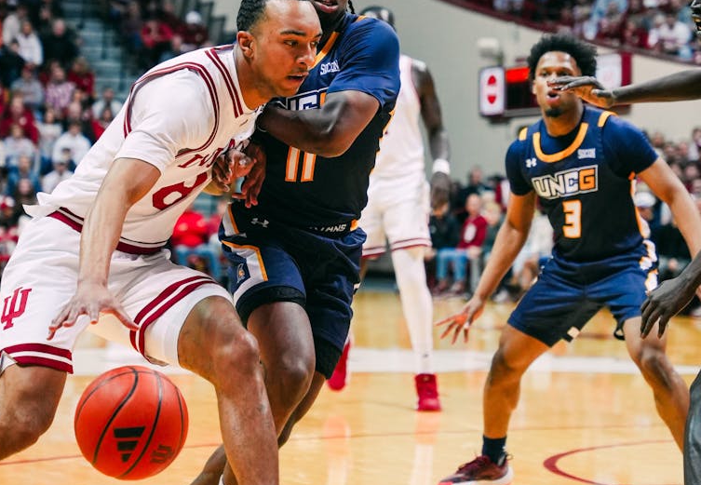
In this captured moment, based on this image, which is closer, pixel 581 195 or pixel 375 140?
pixel 375 140

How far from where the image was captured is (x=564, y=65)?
599cm

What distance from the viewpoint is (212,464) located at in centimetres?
444

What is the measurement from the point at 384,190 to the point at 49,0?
15.9 meters

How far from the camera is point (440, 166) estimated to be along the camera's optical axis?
7.49m

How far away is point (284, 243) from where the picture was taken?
4641 millimetres

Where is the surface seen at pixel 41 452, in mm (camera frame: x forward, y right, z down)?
(6309, -1568, 1068)

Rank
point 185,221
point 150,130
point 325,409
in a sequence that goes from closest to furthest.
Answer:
1. point 150,130
2. point 325,409
3. point 185,221

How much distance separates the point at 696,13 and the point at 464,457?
305 cm

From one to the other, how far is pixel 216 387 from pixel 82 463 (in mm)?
2424

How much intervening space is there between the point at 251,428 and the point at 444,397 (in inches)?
200

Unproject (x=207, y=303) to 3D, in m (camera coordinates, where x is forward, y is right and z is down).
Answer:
(4.05, -0.47, 0.20)

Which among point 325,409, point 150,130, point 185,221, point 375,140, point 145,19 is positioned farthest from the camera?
point 145,19

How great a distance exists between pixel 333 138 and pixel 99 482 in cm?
228

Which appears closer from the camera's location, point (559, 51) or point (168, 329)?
point (168, 329)

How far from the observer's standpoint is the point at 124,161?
3799mm

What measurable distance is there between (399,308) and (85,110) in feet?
22.6

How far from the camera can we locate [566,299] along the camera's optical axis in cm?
586

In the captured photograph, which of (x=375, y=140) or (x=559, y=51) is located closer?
(x=375, y=140)

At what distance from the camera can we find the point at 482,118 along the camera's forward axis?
2336cm

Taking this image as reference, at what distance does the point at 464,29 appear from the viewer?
23.6 m

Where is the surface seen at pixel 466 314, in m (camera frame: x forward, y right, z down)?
(5.93, 0.55, 0.34)

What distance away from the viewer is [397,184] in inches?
338
